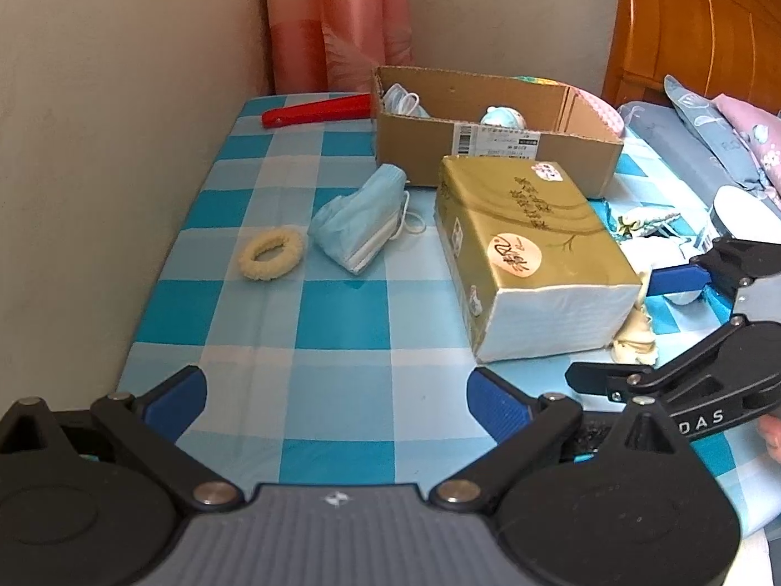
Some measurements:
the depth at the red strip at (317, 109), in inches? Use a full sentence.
The red strip at (317, 109) appears at a camera distance of 18.0in.
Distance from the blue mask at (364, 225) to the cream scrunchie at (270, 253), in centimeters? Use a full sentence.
distance from the cream scrunchie at (270, 253) to the blue mask at (364, 225) is roughly 6.9cm
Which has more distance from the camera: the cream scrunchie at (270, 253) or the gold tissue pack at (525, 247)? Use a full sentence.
Comparing how far the gold tissue pack at (525, 247) and the cream scrunchie at (270, 253) are from the camera, the farther is the cream scrunchie.
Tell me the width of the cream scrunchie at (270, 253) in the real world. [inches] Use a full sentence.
To grasp the cream scrunchie at (270, 253), the gripper must open about 1.9in.
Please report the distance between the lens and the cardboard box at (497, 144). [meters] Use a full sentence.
Relative to the camera, the cardboard box at (497, 144) sits at a depth of 0.307m.
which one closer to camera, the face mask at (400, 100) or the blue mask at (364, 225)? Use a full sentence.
Between the face mask at (400, 100) and the blue mask at (364, 225), the one closer to the camera is the blue mask.
